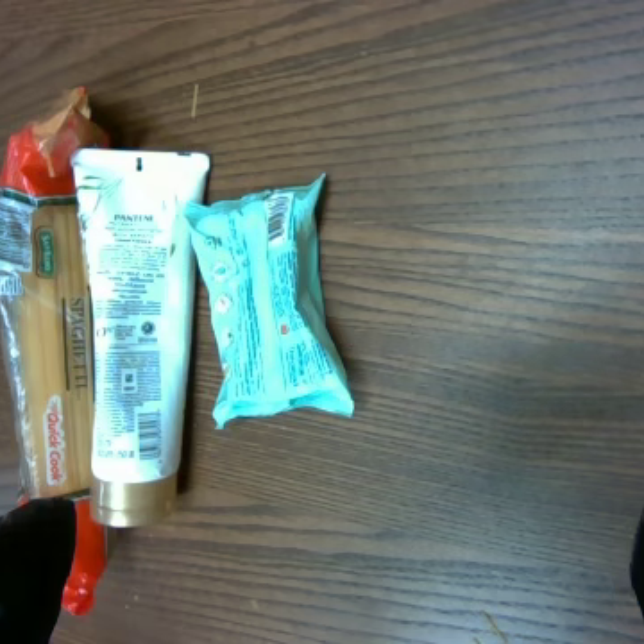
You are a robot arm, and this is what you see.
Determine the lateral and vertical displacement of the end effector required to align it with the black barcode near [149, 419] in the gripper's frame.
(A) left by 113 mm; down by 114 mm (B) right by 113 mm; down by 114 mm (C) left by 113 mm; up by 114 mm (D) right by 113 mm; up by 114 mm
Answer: A
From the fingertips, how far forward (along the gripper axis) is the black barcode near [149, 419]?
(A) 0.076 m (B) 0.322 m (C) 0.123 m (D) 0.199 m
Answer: D
